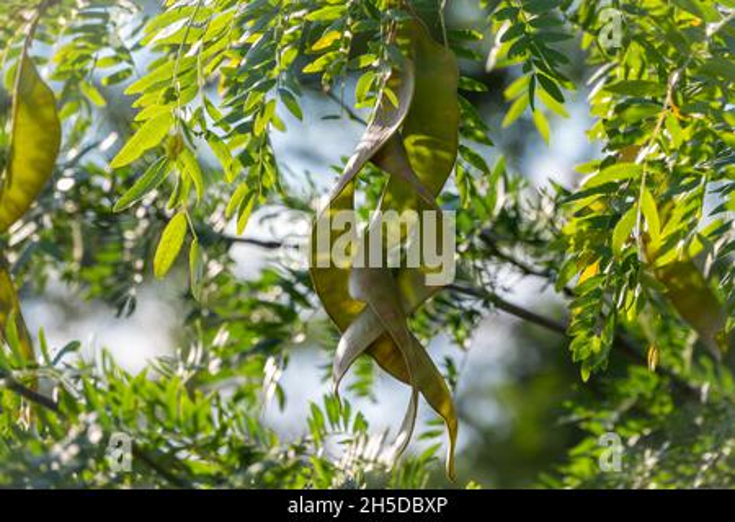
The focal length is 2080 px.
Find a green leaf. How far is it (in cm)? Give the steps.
Position in the image: (170, 243)
Endpoints: (157, 276), (183, 211)
Span in pixels = √((183 - 157)² + (276 - 211)²) = 70 px
Real span ≈ 3.6 cm
Depth = focal length · real span / span in pixels = 2080 · 3.6 / 70 = 107.0 cm
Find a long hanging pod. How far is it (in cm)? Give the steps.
Position in the image: (405, 190)
Endpoints: (396, 454), (415, 20)
Span in pixels = √((415 - 396)² + (454 - 20)²) = 434 px
Real span ≈ 21.5 cm
Depth = focal length · real span / span in pixels = 2080 · 21.5 / 434 = 103.0 cm
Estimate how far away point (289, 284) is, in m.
1.559
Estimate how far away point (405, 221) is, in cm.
103.6
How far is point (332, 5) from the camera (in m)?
1.087
